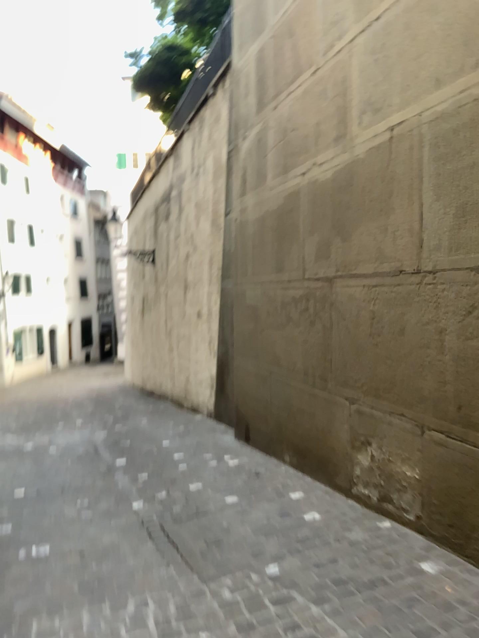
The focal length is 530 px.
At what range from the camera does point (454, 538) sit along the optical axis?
2.80 metres

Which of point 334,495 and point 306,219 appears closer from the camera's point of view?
point 334,495

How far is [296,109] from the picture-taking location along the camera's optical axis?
4.33 metres

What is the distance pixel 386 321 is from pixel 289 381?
165 centimetres

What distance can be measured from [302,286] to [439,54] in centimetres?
204

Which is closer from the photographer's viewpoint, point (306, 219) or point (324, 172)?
point (324, 172)

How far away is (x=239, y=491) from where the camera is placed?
4.16m

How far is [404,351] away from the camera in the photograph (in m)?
3.13

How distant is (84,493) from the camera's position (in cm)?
447

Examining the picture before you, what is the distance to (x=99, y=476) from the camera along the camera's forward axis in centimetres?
497

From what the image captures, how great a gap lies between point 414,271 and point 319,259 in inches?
44.5

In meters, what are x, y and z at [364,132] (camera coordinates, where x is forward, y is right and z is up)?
(3.39, 0.80, 1.14)

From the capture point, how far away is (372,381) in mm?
3473

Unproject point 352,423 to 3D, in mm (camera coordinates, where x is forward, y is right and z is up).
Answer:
(3750, 796, -785)

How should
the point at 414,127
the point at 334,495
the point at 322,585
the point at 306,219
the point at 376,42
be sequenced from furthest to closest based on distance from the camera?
the point at 306,219 → the point at 334,495 → the point at 376,42 → the point at 414,127 → the point at 322,585

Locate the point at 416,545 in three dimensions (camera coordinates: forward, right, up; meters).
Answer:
(2.88, 0.96, -1.26)

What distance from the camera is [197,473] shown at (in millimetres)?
4773

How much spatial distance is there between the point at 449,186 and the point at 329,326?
5.01 ft

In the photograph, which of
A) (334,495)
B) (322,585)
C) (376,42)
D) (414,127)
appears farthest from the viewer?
(334,495)

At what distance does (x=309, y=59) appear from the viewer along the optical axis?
4.13 meters

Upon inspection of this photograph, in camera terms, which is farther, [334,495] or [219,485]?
[219,485]

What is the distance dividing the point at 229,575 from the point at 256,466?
81.3 inches

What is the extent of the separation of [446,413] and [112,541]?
218 centimetres
